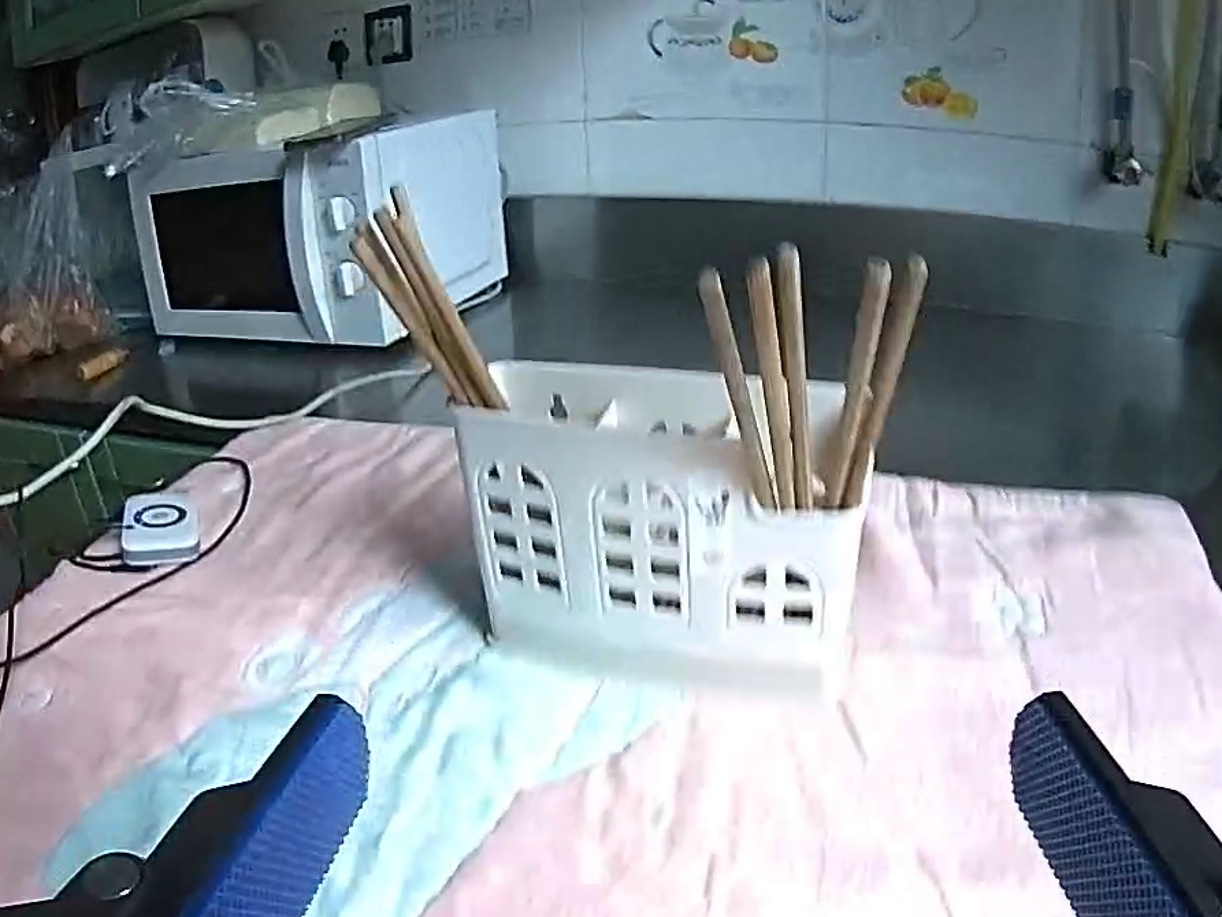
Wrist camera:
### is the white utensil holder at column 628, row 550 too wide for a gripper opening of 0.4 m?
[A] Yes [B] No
[B] No

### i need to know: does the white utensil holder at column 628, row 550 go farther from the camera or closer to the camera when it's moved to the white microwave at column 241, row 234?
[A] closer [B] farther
[B] farther

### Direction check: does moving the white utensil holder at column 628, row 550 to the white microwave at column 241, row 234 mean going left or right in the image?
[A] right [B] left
[B] left

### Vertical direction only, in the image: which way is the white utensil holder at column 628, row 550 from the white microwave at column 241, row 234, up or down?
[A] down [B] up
[A] down

